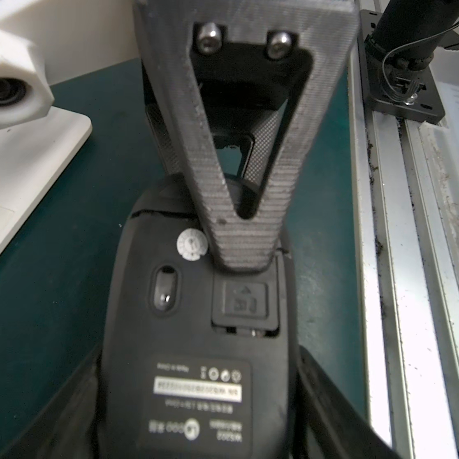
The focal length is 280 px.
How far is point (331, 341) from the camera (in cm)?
14.6
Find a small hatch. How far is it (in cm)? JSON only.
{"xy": [244, 302], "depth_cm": 7.9}
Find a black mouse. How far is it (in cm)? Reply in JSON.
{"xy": [193, 349], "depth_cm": 7.4}
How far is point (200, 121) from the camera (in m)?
0.07
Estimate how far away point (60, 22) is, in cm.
8.2
